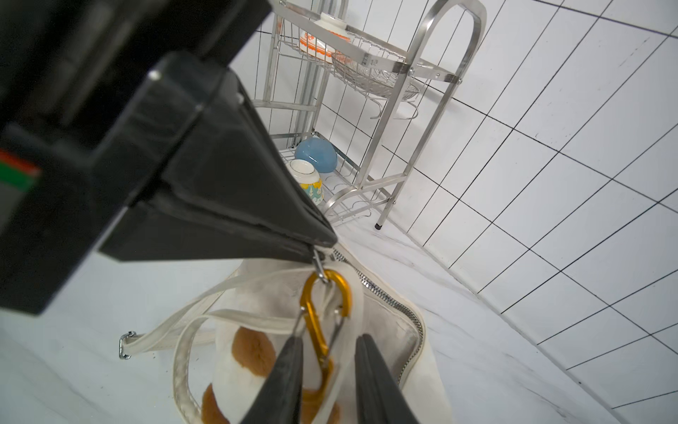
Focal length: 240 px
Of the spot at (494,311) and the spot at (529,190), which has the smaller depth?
It looks like the spot at (529,190) is nearer.

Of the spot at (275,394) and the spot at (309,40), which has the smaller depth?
It looks like the spot at (275,394) is nearer.

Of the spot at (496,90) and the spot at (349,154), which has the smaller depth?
It looks like the spot at (496,90) is nearer.

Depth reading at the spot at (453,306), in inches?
It's roughly 19.1 inches from the lens.

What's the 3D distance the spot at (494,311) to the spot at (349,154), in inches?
Roughly 20.4 inches.

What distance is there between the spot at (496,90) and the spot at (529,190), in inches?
Best guess: 7.2 inches.

